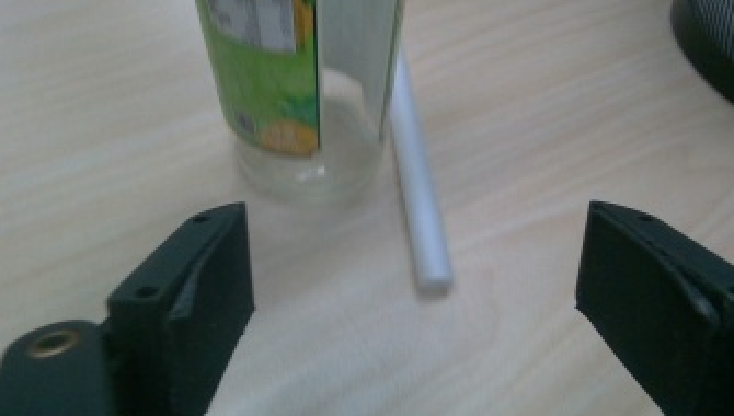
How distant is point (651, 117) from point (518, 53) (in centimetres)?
7.2

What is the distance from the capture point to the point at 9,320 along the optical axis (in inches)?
5.99

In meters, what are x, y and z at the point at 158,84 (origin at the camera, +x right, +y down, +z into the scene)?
(-0.096, -0.057, 0.217)

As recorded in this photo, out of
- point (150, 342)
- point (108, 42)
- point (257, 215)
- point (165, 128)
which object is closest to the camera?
point (150, 342)

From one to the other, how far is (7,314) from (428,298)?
0.139 meters

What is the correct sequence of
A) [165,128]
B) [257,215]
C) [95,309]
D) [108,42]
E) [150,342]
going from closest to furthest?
[150,342] < [95,309] < [257,215] < [165,128] < [108,42]

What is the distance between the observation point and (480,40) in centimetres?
25.2

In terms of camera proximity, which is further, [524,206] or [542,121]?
[542,121]

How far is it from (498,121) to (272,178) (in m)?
0.108

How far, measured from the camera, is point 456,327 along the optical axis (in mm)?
162

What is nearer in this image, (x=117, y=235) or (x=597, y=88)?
(x=117, y=235)

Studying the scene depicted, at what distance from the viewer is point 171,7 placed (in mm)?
252

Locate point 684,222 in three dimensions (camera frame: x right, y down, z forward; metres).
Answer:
(0.130, 0.006, 0.193)

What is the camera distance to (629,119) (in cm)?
22.5

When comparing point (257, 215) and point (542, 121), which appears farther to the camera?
point (542, 121)

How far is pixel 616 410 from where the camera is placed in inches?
5.91

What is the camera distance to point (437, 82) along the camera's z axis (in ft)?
0.758

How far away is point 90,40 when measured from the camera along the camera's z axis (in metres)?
0.232

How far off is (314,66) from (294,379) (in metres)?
0.095

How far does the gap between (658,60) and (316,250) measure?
21.6 centimetres

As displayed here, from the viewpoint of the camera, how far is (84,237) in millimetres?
171

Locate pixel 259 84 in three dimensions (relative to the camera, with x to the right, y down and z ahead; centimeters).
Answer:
(-3.1, -3.5, 13.5)

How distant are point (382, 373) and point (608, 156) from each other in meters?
0.141
